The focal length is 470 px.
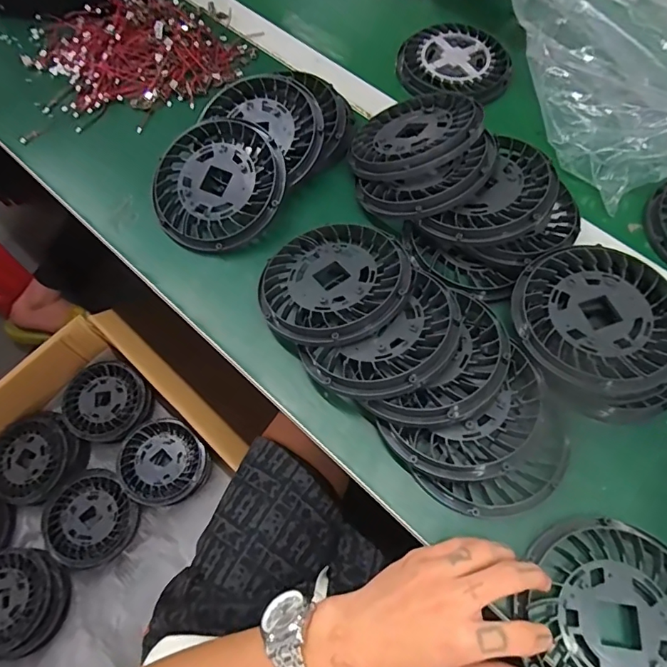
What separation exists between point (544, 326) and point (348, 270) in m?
0.169

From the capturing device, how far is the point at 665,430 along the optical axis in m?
0.383

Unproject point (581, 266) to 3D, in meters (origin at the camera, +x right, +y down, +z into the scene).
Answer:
(0.213, -0.057, 0.405)

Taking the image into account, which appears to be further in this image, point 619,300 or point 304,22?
point 304,22

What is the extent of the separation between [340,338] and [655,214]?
13.76 inches

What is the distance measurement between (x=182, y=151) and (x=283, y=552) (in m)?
0.420

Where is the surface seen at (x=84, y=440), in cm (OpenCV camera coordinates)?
(-43.2, 18.5, 81.9)

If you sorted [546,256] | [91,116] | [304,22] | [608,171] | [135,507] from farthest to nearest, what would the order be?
[304,22] → [135,507] → [91,116] → [608,171] → [546,256]

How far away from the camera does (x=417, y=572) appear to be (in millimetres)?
319

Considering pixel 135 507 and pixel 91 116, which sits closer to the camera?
pixel 91 116

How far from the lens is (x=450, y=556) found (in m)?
0.322

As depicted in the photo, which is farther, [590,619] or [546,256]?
[546,256]

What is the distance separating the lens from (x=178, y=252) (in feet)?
1.508

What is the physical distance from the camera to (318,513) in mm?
497

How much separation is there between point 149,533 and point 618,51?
3.100ft

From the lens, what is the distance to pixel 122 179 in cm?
50.4

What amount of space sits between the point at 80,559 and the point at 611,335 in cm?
77.9

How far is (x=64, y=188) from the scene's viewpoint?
52.8 cm

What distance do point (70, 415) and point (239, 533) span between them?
1.642 feet

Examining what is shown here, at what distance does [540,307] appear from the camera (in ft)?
1.286

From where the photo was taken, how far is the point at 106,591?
761mm

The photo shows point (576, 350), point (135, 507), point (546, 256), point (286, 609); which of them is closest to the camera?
point (286, 609)

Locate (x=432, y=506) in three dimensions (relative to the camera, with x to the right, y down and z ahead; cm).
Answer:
(7.8, 13.6, 37.2)
